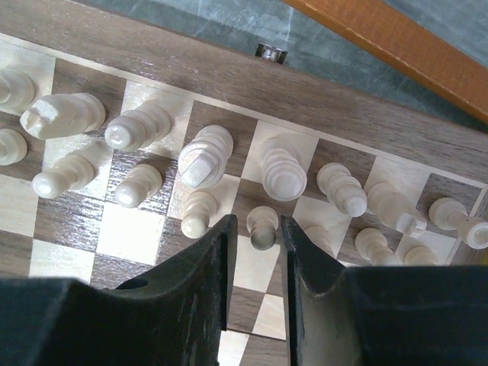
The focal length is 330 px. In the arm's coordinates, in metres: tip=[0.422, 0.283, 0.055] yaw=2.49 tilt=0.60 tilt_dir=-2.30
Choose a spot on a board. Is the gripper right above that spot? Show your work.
Board: at (28, 235)
Spot straight below the gripper: (258, 222)
Error right in the picture ≈ -0.117 m
Error up in the picture ≈ -0.012 m
Picture right, in the arm's axes = (cos(yaw), sin(yaw)) = (cos(2.49), sin(2.49)) = (-0.795, 0.606)
Picture up, in the arm's axes = (-sin(yaw), cos(yaw)) = (-0.606, -0.795)
Move = error right × picture right + error up × picture up = -0.117 × (-0.795, 0.606) + (-0.012) × (-0.606, -0.795) = (0.100, -0.061) m
New position = tip + move = (0.422, 0.283) + (0.100, -0.061) = (0.522, 0.222) m
Length of the move = √(0.100² + (-0.061)²) = 0.117 m
Lined up (within 0.02 m)? 0.117 ≥ 0.02, so no
